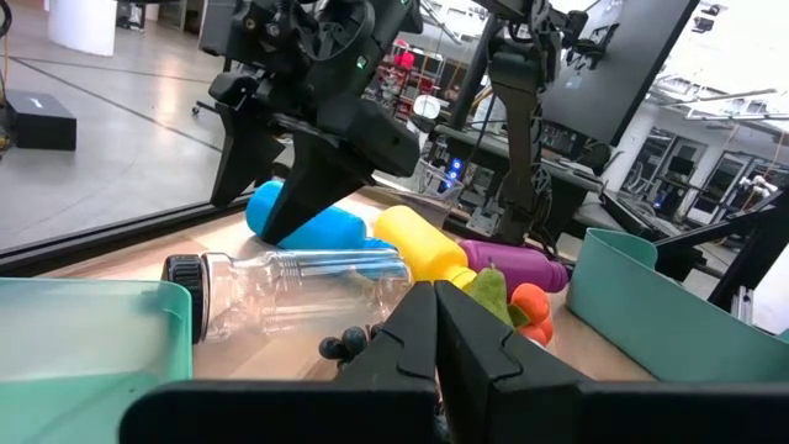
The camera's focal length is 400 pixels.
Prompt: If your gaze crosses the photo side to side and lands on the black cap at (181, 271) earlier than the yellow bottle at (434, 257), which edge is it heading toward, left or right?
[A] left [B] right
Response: B

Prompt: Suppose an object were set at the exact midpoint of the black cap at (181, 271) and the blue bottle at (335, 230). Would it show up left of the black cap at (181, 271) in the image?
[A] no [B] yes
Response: A

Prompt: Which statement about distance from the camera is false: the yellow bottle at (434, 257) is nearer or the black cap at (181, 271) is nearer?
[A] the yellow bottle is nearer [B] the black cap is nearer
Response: A

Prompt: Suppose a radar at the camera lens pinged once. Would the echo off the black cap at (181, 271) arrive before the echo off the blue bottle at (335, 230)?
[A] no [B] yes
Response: B

